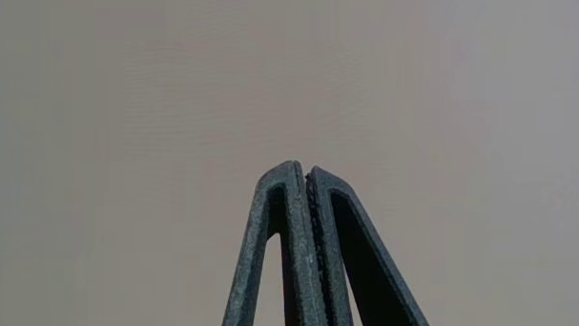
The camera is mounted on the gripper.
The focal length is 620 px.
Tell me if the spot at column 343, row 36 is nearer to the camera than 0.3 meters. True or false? false
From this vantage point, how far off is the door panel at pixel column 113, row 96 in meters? ~0.580 meters
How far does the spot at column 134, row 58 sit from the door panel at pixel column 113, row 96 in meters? ~0.045 meters
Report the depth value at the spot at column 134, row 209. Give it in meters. ~0.647 meters
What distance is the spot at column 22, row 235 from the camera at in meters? ~0.676 meters
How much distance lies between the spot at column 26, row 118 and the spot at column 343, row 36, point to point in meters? ~0.313 meters
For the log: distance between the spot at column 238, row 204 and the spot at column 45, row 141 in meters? ~0.202 meters
